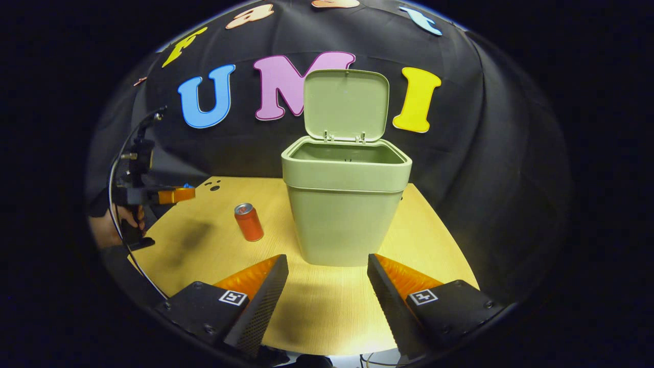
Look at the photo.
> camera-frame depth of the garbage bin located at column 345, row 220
0.275 m.
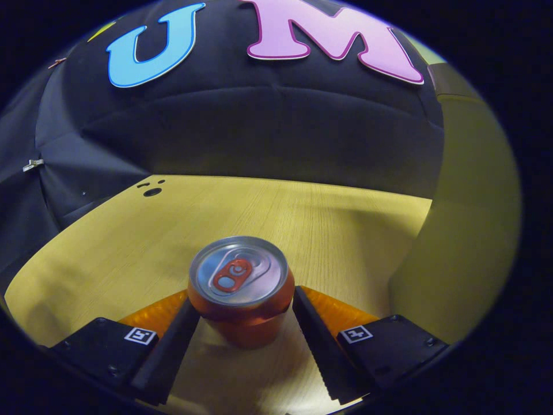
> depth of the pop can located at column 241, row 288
0.085 m.
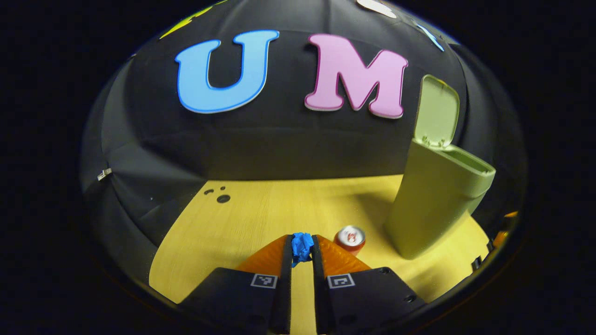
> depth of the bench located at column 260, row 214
0.433 m.
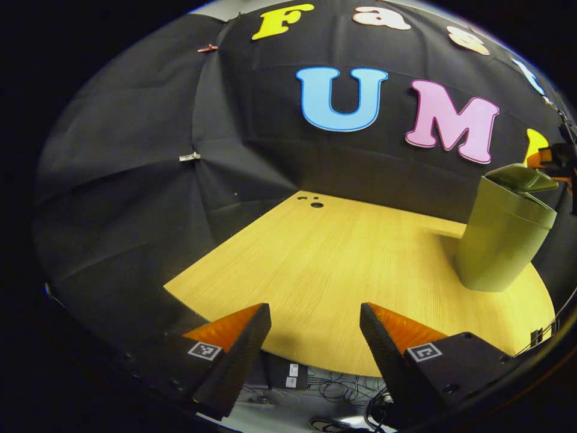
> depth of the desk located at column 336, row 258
0.473 m.
